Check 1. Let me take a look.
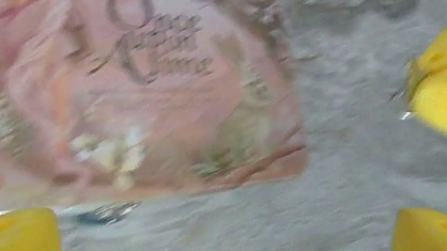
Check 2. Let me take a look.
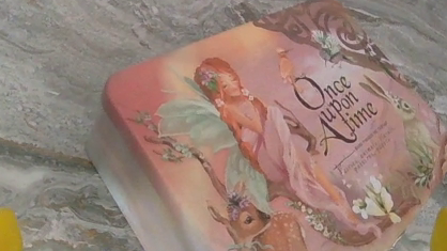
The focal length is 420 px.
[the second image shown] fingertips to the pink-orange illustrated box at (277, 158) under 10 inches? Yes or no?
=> yes
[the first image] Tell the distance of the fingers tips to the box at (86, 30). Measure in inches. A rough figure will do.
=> 7 inches
